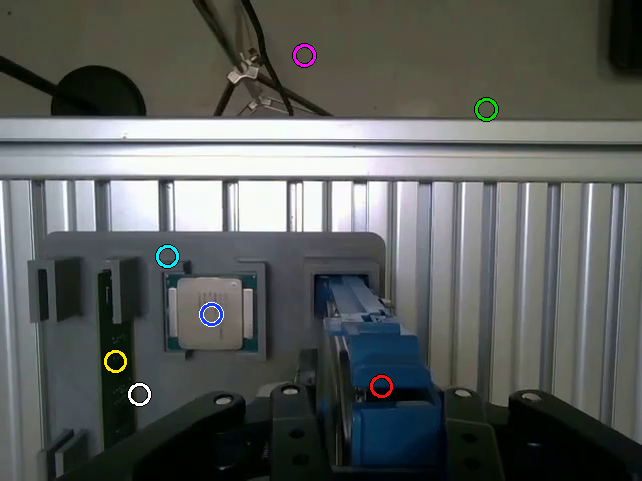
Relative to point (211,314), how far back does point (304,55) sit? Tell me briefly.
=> Close to 32.0 inches.
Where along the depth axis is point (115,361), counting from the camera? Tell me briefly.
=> Somewhere near 8.8 inches.
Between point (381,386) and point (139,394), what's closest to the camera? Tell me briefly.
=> Point (381,386), by the look of it.
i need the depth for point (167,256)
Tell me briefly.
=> Roughly 9.2 inches from the viewpoint.
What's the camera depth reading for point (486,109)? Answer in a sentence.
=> I'd estimate 41.2 inches.
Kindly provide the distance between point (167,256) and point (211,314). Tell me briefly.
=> Roughly 1.8 inches.
